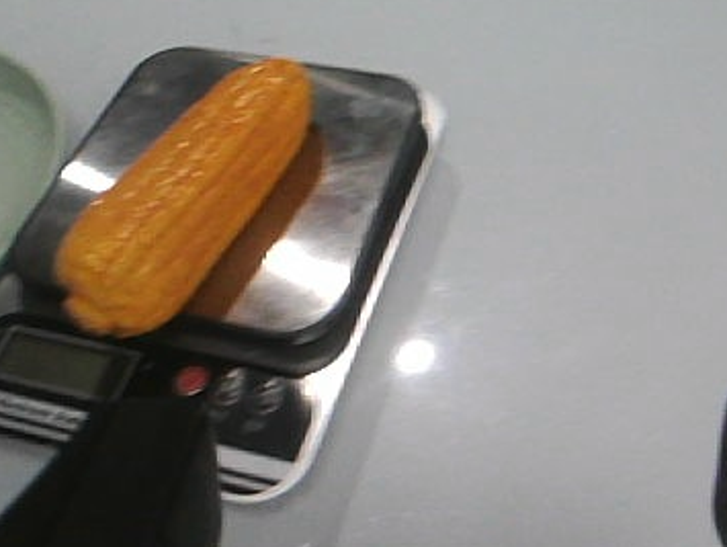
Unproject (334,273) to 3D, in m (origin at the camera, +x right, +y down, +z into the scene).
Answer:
(-0.010, 0.000, 0.372)

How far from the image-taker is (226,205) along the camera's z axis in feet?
1.21

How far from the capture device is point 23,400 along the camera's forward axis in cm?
37.6

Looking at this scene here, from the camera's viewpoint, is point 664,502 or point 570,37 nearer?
point 664,502

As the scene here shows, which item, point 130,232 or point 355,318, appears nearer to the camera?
point 130,232

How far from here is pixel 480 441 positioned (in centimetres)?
36.6

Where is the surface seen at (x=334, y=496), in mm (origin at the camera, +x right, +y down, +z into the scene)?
(-9, 77, 361)

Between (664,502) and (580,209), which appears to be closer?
(664,502)

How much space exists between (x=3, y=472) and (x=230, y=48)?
0.24 metres

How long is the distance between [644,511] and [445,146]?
0.19m

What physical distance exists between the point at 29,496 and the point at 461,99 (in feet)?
1.32

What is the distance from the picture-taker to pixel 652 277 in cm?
39.9

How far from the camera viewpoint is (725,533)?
111mm

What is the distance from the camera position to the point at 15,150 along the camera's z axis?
18.92 inches

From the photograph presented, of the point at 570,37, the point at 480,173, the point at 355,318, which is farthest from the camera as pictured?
the point at 570,37

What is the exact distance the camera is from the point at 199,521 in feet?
0.34

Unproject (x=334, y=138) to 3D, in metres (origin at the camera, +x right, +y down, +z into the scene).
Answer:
(-0.012, -0.056, 0.415)

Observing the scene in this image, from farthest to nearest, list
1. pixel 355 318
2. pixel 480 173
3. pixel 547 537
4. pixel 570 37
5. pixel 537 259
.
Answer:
pixel 570 37
pixel 480 173
pixel 537 259
pixel 355 318
pixel 547 537

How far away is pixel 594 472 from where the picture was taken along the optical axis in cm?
35.4

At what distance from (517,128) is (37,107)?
223mm

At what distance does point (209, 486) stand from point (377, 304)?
11.77 inches

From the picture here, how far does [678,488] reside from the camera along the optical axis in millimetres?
346

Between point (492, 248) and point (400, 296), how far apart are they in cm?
4.4
